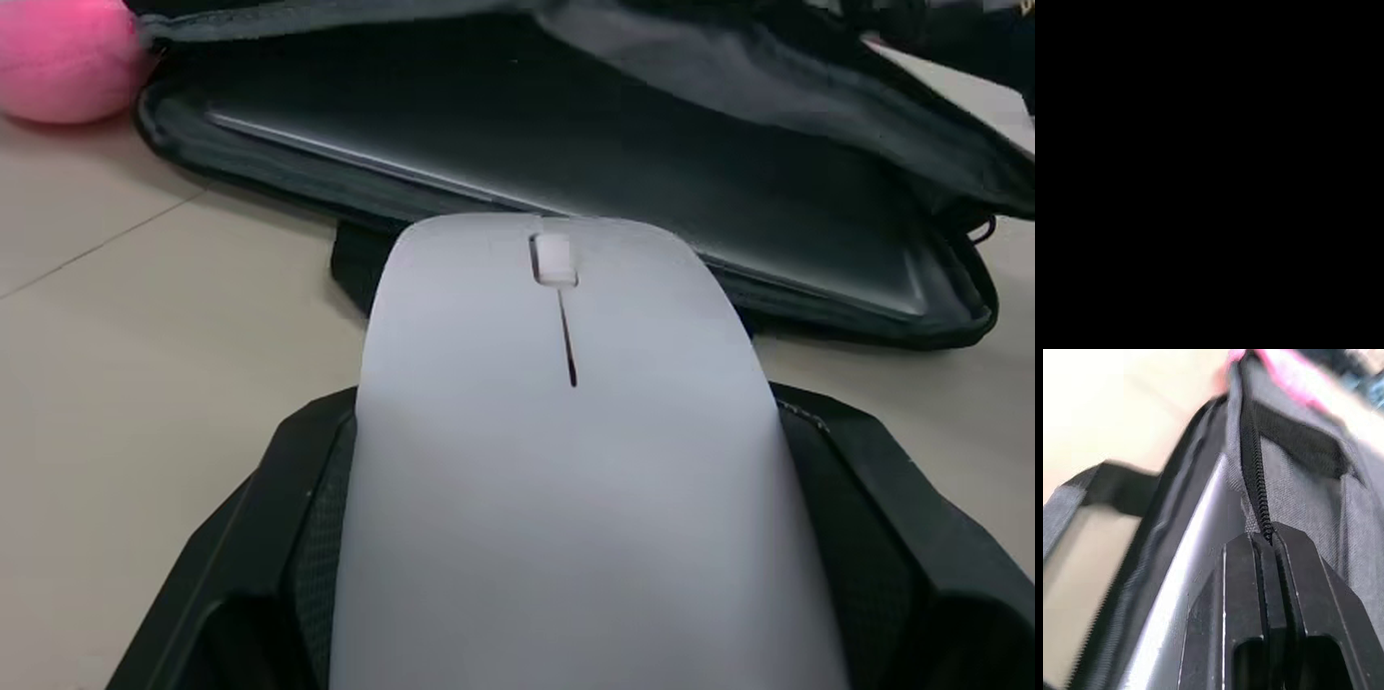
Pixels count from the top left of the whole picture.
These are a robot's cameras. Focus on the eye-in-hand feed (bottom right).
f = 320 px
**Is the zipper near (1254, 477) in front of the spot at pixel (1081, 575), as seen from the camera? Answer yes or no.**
Yes

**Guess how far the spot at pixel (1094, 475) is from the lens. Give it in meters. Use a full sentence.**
Looking through the camera, the spot at pixel (1094, 475) is about 0.165m away.

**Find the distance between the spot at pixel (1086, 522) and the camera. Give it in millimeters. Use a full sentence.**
The spot at pixel (1086, 522) appears at a camera distance of 155mm.

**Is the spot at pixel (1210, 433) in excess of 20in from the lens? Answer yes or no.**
No

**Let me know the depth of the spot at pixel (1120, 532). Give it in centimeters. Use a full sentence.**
From the viewpoint of this photo, the spot at pixel (1120, 532) is 16.0cm away.

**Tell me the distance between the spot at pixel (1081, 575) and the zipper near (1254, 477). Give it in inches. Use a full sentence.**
The distance of the spot at pixel (1081, 575) from the zipper near (1254, 477) is about 3.5in.

